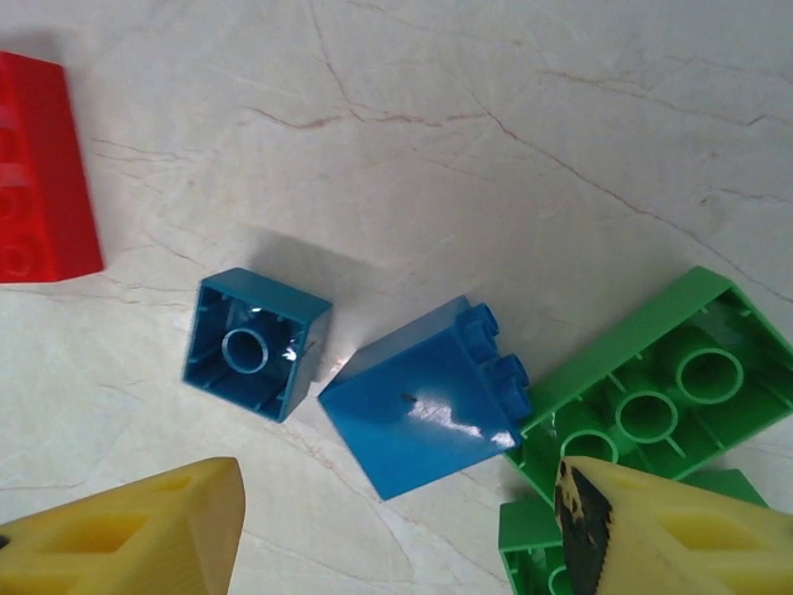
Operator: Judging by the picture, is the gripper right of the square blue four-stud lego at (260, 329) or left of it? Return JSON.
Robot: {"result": "right"}
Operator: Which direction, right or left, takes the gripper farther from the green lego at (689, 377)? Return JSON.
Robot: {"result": "left"}
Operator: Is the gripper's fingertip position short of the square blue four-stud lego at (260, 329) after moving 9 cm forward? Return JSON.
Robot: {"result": false}
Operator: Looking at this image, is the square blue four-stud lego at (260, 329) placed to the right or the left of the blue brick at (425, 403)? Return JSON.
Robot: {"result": "left"}
